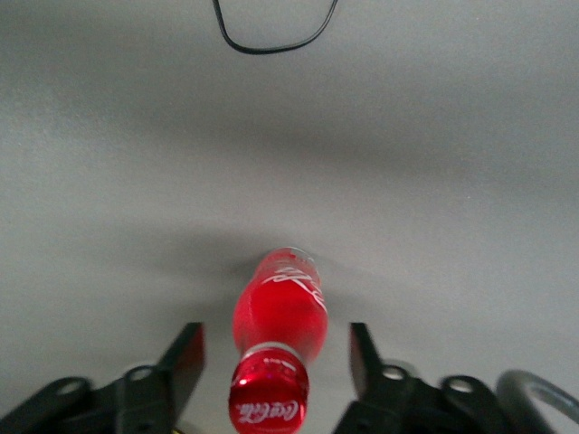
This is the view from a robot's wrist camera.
> I'd like the distance from the camera to point (245,258). [mm] Digits only.
289
> How much distance separates the camera from point (182,83)? [mm] Digits only.
280
> Tell me how far into the scene the bottle sits, measured from the camera. [mm] Digits only.
146
